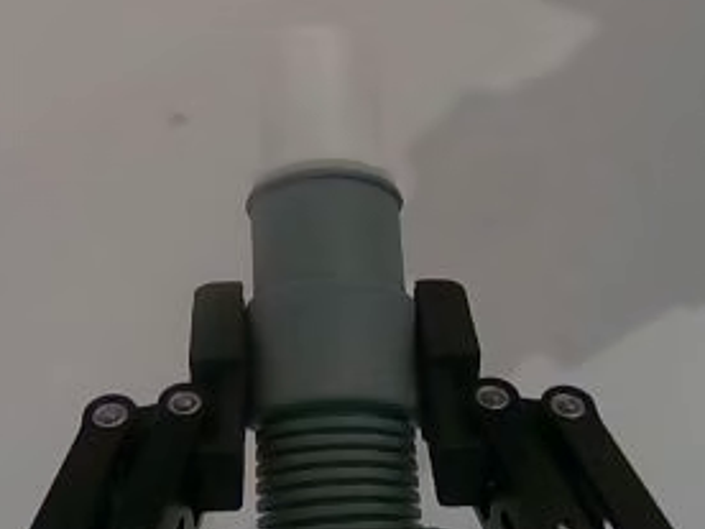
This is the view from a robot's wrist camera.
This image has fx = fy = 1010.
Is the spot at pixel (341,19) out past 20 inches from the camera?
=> No
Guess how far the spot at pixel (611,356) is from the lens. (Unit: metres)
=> 0.255 metres
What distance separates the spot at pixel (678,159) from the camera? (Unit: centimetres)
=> 28.7 centimetres
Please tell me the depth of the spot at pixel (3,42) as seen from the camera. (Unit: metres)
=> 0.336 metres
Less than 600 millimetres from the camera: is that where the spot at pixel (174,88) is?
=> Yes
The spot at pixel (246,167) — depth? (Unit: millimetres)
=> 297 millimetres
